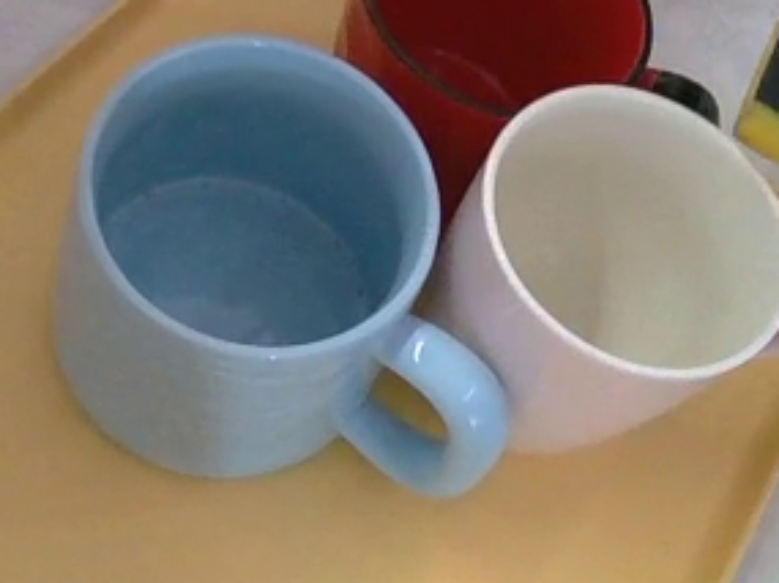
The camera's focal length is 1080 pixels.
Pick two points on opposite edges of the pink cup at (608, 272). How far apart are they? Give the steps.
Physical size ≈ 8.7 cm
Edges: (481, 358), (758, 171)
Size in the image = √((758 − 481)² + (358 − 171)²) = 334 px
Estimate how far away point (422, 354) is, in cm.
26.3
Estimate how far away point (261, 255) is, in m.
0.342
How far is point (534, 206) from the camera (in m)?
0.312
